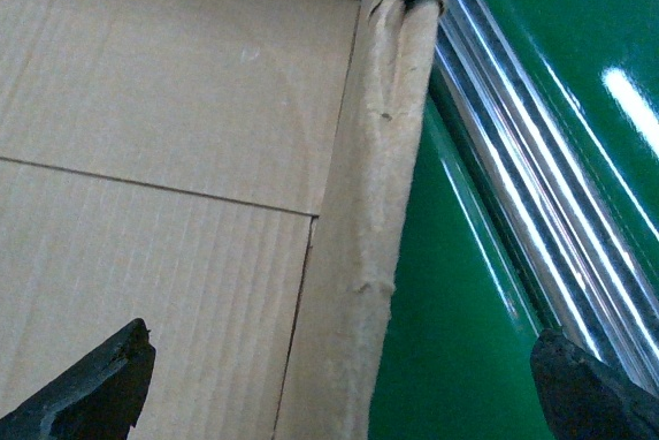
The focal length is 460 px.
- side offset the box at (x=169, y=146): left: 0.082 metres
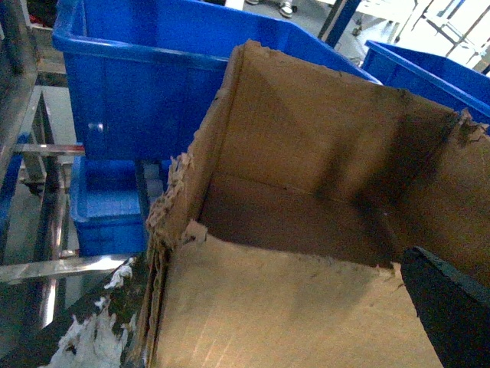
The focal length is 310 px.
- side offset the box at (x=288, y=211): right: 0.044 metres
